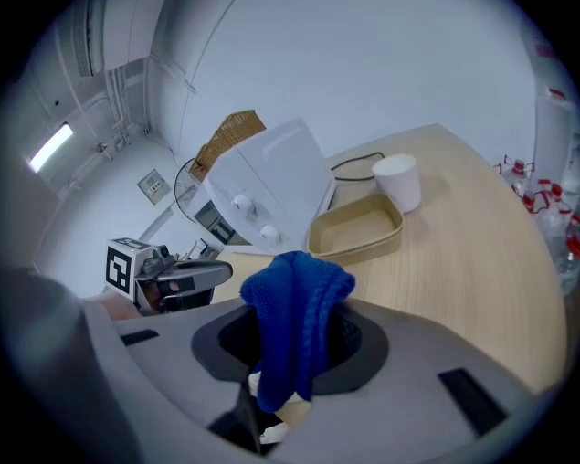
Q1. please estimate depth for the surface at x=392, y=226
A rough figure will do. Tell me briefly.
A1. Its depth is about 21 cm.

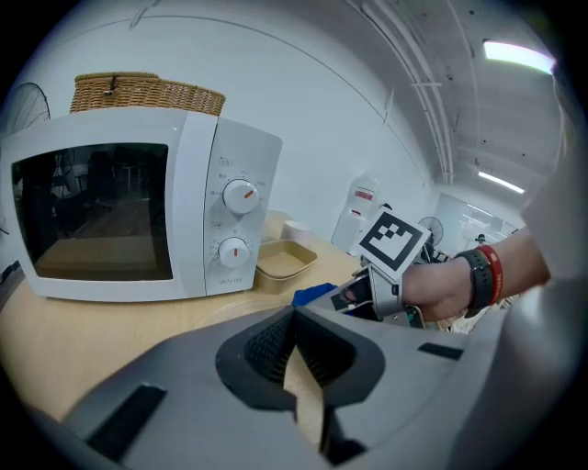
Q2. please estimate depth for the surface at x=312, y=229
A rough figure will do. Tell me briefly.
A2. Its depth is about 148 cm.

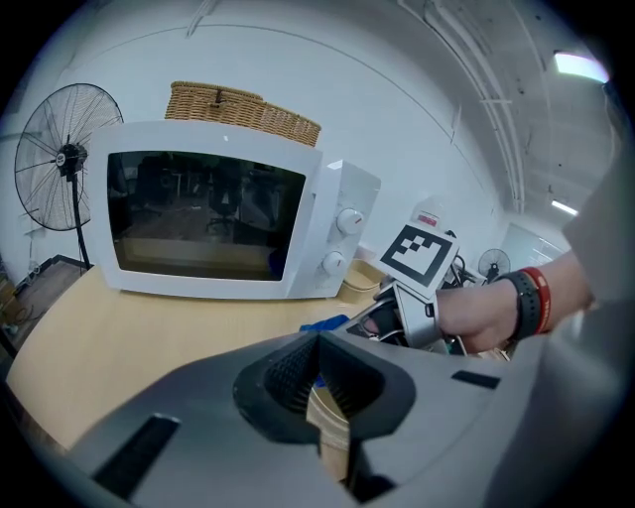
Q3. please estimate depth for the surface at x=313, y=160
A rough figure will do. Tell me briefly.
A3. Its depth is about 17 cm.

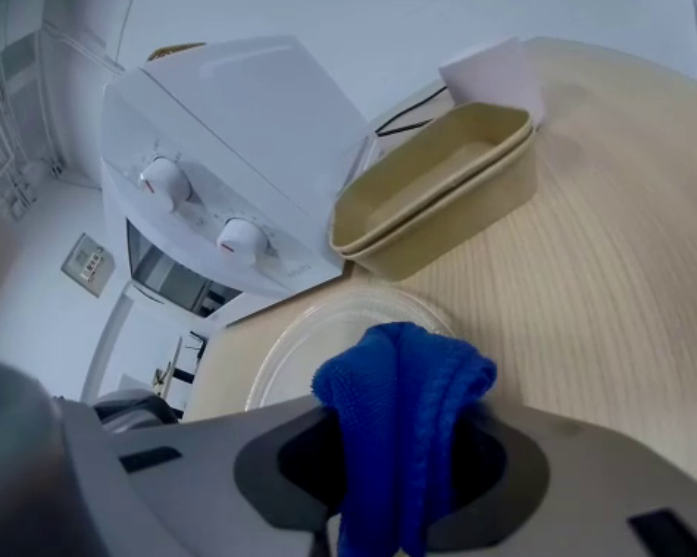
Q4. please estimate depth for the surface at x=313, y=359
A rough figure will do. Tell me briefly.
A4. Its depth is about 20 cm.

